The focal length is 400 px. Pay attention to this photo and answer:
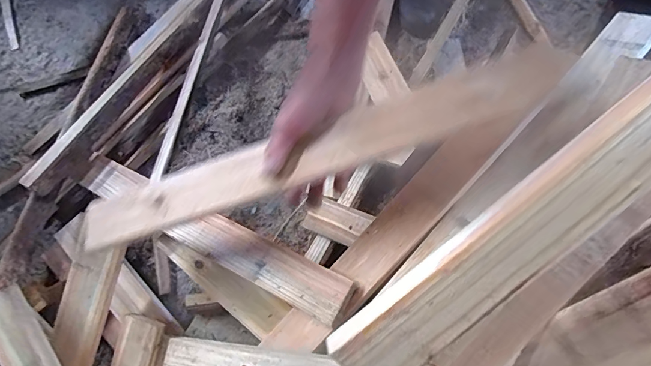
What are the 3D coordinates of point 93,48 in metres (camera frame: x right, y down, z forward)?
(-0.420, -0.243, 0.720)

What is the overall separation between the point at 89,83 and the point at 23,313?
0.36 metres

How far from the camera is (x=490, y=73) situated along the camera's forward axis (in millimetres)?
355

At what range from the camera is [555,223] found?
24.1cm

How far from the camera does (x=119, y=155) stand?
0.62m

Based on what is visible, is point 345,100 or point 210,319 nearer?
point 345,100

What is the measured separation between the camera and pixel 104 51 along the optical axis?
2.160ft

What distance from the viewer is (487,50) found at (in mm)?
657

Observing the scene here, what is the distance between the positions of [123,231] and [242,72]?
0.38 metres

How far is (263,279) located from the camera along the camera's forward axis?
43.8 cm

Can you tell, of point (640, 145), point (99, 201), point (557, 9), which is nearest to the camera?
point (640, 145)

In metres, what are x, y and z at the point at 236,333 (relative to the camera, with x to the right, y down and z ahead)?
(-0.112, 0.191, 0.502)

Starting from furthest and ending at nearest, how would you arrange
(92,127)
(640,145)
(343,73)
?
1. (92,127)
2. (343,73)
3. (640,145)

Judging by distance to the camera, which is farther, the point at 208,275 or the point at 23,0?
the point at 23,0

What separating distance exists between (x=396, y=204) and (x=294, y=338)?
0.607 ft

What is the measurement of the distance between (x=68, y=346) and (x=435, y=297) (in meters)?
0.45

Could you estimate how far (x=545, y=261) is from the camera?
24.7cm

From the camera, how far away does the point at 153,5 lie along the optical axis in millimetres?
728

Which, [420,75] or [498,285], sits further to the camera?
[420,75]

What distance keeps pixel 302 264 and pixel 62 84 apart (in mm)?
569

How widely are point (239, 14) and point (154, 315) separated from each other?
1.689ft

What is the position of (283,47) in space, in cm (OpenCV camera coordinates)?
(-7.4, -23.6, 69.2)

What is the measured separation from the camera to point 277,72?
0.68 meters
